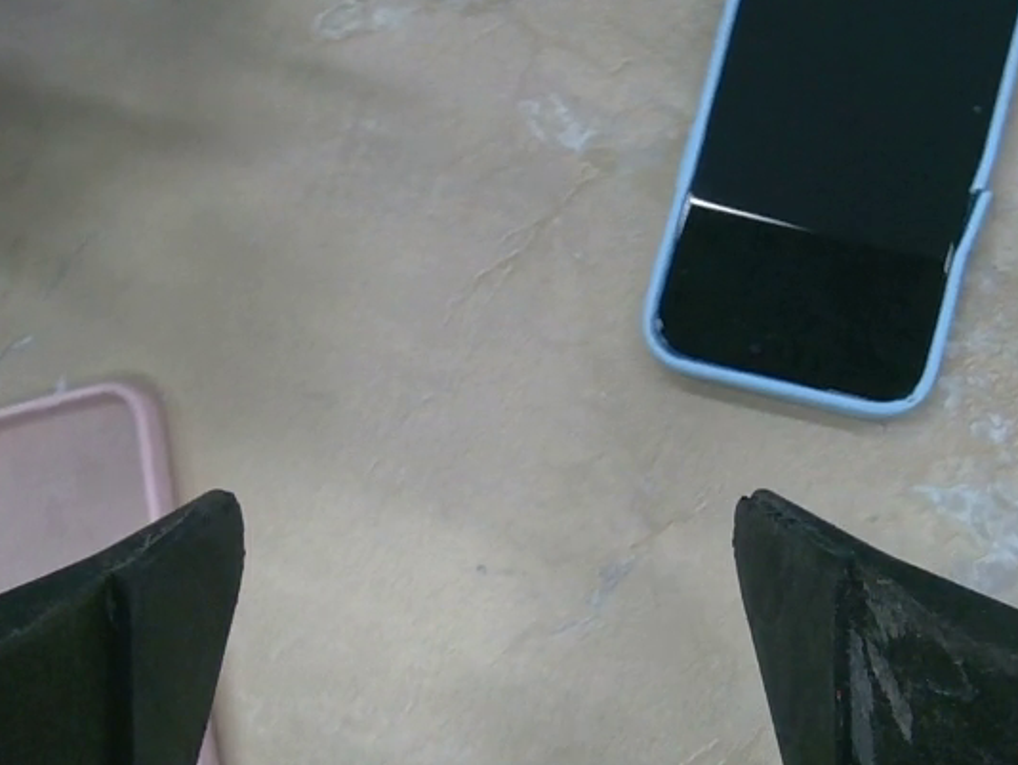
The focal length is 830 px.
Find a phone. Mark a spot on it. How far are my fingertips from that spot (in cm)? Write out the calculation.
Where the fingertips would meet: at (489, 508), depth ≈ 15.0 cm
Phone: at (834, 199), depth ≈ 21.4 cm
Ahead = object depth - fingertip depth = 21.4 - 15.0 = 6.4 cm
Right of the fingertips ≈ 8.9 cm
Down from the fingertips ≈ -7.3 cm
Total distance = √(ahead² + right² + down²) = √(6.4² + 8.9² + (-7.3)²) = 13.2 cm
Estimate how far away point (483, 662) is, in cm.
23.7
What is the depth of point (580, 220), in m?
0.239
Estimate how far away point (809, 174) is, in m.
0.216
